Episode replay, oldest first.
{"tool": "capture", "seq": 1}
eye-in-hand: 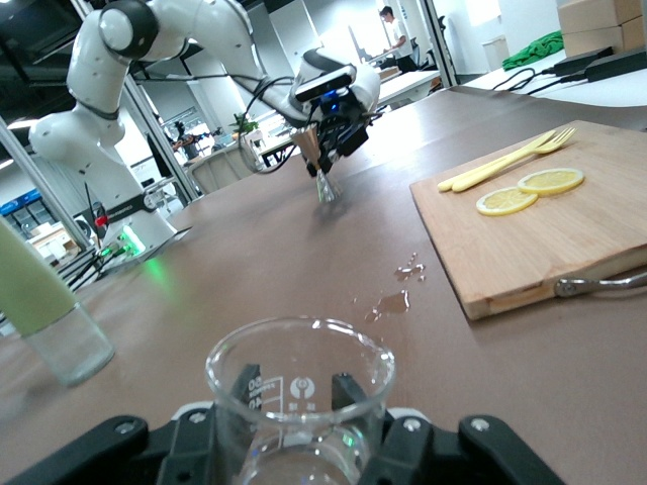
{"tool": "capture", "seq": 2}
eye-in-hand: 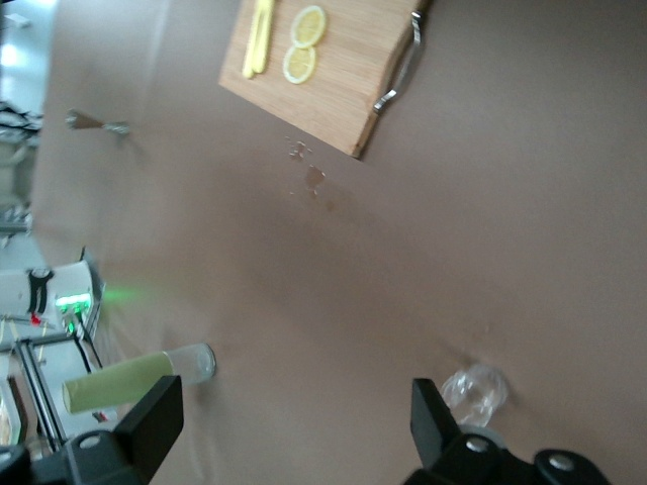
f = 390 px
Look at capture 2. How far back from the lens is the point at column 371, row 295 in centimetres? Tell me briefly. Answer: Close to 49.8cm.
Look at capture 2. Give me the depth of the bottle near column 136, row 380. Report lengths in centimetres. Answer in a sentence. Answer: It's about 61.9cm away.
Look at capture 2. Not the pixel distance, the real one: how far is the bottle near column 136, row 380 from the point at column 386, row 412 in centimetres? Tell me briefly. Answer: 40.0cm or so.
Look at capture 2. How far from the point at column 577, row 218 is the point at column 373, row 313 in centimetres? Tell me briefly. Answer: roughly 24.8cm
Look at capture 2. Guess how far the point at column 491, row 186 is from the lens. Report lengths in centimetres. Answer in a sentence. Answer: I'd say 39.9cm.
